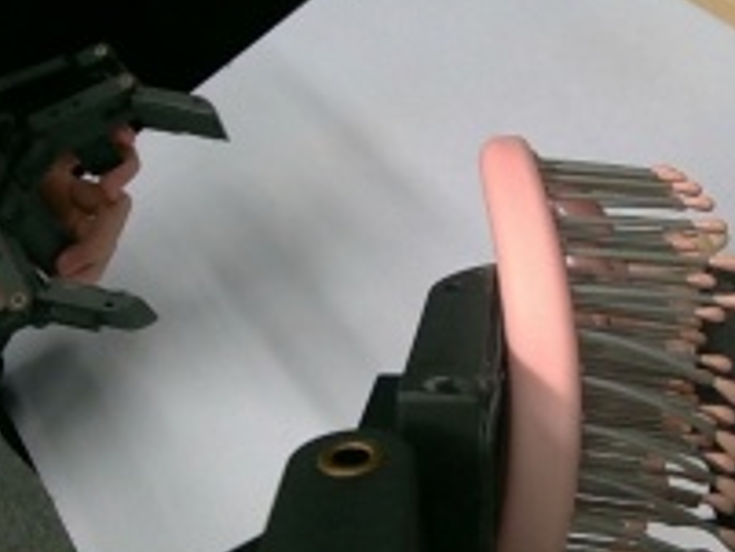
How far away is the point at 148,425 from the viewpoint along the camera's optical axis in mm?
509

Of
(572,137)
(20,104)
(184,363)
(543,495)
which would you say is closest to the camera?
(543,495)

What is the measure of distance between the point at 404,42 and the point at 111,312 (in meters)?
0.318

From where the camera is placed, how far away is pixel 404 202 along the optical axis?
508mm

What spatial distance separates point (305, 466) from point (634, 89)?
1.513 feet

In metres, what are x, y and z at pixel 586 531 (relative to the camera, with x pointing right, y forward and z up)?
(0.026, 0.092, -0.031)

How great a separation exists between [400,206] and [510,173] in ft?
1.343

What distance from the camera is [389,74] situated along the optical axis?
0.561 metres

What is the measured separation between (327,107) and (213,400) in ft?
0.698

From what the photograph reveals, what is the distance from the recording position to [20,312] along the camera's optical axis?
0.351 m

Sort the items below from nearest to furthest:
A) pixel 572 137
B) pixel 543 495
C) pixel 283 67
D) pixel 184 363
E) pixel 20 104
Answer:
pixel 543 495
pixel 20 104
pixel 572 137
pixel 184 363
pixel 283 67

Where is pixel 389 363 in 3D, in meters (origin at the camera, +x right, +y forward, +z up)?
(0.014, 0.462, -0.050)

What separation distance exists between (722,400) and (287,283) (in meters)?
0.438

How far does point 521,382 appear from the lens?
8.3cm

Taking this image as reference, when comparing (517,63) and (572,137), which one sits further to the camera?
(517,63)

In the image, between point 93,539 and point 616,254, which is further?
point 93,539

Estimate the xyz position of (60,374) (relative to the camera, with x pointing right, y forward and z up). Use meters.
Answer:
(-0.191, 0.554, -0.063)

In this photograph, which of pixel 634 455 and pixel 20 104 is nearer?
pixel 634 455

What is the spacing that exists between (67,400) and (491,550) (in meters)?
0.504

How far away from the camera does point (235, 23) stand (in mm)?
934

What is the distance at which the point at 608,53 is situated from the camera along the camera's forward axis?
0.498 meters

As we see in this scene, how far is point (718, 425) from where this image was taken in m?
0.086

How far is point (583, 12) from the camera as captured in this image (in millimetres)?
520
